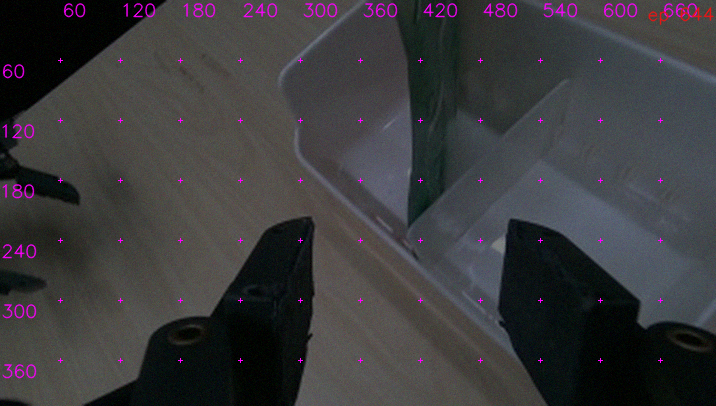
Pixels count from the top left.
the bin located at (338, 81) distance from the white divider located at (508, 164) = 0.120 m.
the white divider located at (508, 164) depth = 0.272 m.
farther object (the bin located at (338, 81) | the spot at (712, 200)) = The bin located at (338, 81).
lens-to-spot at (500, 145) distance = 0.249 m.
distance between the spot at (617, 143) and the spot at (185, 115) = 0.343 m.
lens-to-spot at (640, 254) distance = 0.258 m.
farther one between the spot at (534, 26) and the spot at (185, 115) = The spot at (185, 115).
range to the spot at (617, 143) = 0.270 m.
